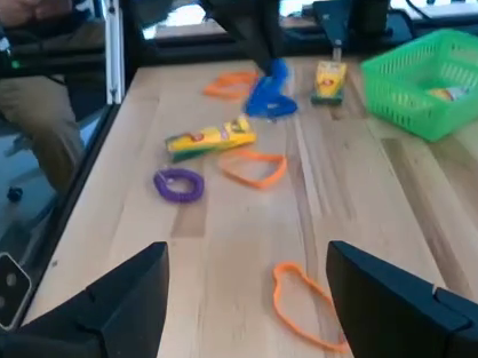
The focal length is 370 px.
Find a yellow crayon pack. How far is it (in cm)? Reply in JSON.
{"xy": [216, 138], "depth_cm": 40.4}
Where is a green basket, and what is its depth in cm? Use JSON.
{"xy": [449, 58], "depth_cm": 45.3}
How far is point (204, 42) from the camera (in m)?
0.605
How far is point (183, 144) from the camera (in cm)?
39.9
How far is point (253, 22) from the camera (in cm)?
29.7
